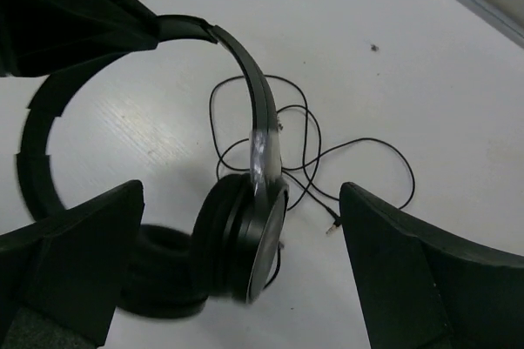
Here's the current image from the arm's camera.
How far are the gripper fingertips from the earcup near (157, 291)? 81 mm
